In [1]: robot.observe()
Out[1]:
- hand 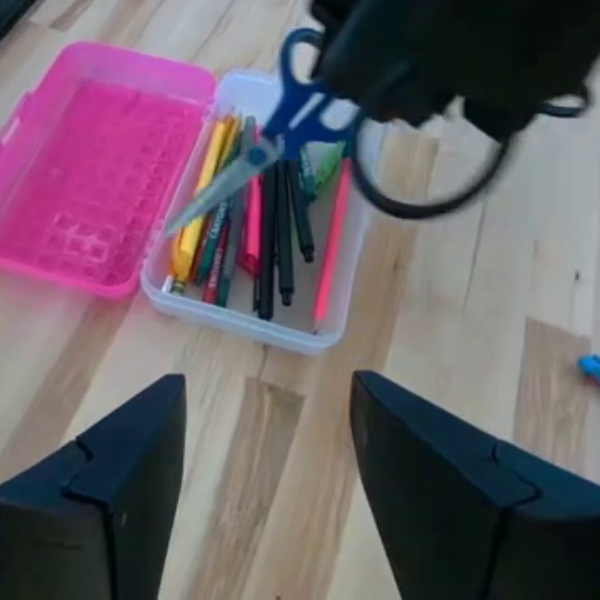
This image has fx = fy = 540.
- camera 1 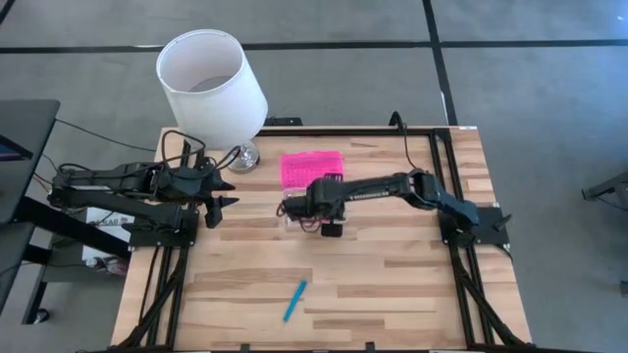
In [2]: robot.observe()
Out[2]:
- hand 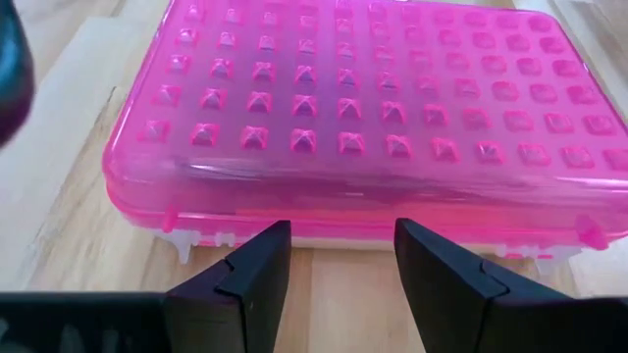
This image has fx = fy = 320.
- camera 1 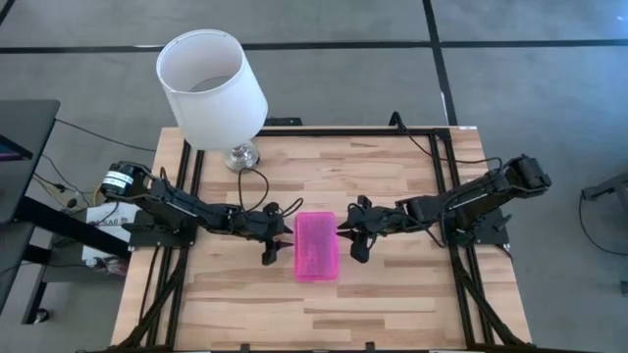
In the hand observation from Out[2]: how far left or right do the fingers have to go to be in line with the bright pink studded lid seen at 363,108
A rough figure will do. Right by 8 mm.
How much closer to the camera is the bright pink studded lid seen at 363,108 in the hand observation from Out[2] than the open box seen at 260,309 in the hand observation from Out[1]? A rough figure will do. 242 mm.
